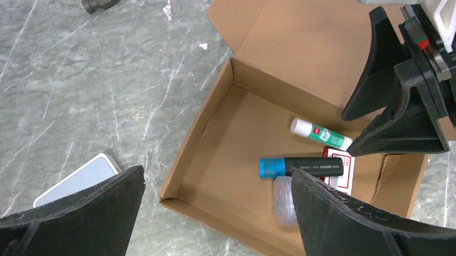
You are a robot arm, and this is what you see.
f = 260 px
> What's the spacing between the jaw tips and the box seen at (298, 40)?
9.9 in.
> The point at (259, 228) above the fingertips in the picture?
No.
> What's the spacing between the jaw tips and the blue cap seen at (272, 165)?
7.4 in.
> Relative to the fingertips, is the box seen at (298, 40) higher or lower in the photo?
Higher.
